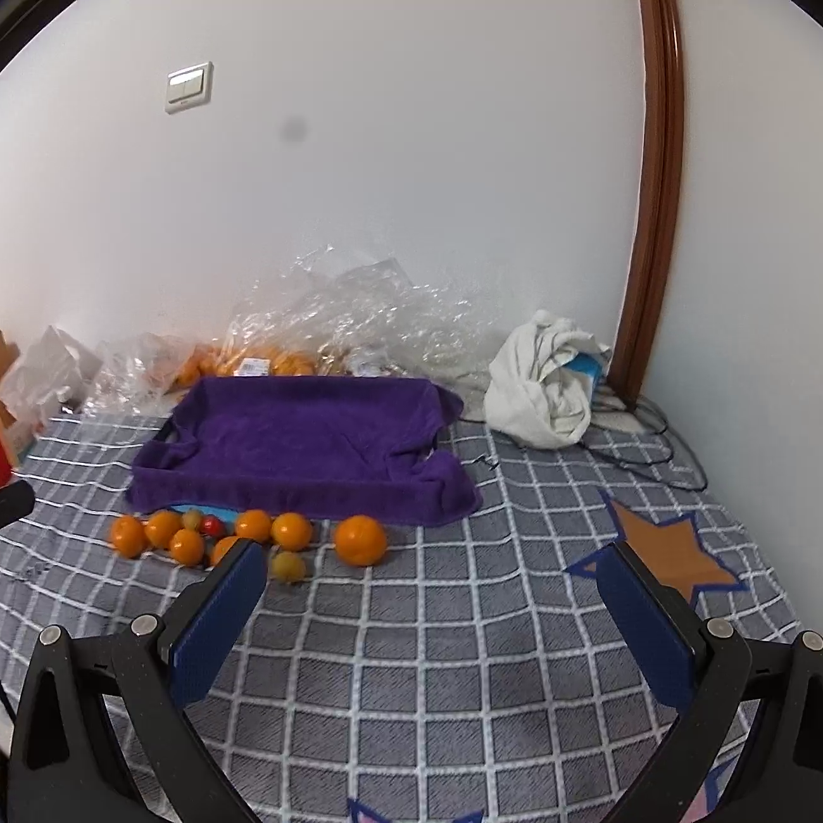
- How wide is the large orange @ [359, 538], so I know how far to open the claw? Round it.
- 4cm
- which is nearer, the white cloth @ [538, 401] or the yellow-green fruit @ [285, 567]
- the yellow-green fruit
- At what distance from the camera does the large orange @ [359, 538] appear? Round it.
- 29cm
